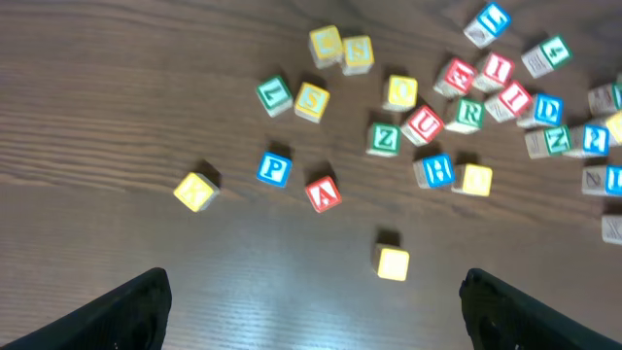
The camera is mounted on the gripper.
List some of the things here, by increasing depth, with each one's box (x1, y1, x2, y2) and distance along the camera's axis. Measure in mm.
1. yellow letter block: [174, 172, 220, 212]; 329 mm
2. blue letter block: [257, 152, 292, 188]; 334 mm
3. red letter block: [306, 176, 341, 213]; 335 mm
4. yellow letter block: [374, 244, 409, 281]; 335 mm
5. yellow letter block: [294, 83, 329, 123]; 339 mm
6. green letter block: [367, 123, 400, 158]; 341 mm
7. yellow letter block: [309, 25, 343, 69]; 342 mm
8. blue letter block: [422, 154, 455, 188]; 342 mm
9. red letter block: [400, 106, 444, 146]; 343 mm
10. yellow letter block: [383, 75, 418, 112]; 344 mm
11. yellow letter block: [342, 36, 374, 76]; 344 mm
12. yellow letter block: [452, 164, 493, 196]; 344 mm
13. red letter block: [433, 58, 477, 98]; 347 mm
14. red letter block: [485, 82, 532, 122]; 349 mm
15. red letter block: [473, 52, 514, 92]; 350 mm
16. blue letter block: [534, 93, 564, 126]; 351 mm
17. blue letter block: [582, 124, 609, 157]; 352 mm
18. blue letter block: [477, 2, 511, 37]; 352 mm

